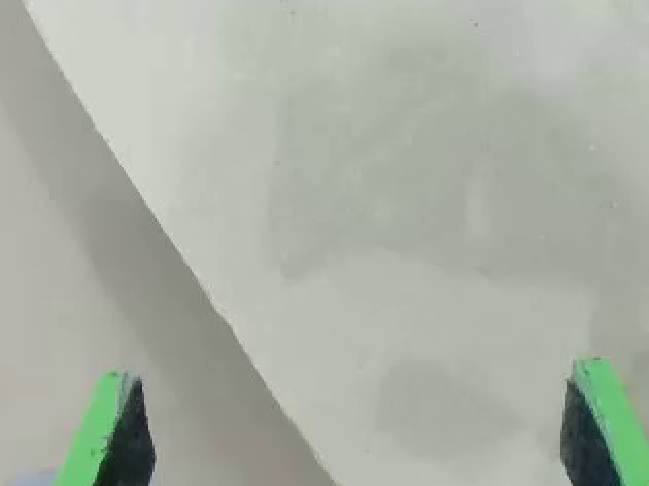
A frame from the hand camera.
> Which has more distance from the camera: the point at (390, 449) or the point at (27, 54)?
point at (27, 54)
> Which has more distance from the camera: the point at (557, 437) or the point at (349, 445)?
point at (349, 445)
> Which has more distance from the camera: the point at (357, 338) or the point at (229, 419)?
point at (229, 419)
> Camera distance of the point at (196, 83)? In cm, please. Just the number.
18.6
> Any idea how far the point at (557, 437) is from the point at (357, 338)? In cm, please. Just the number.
5.3
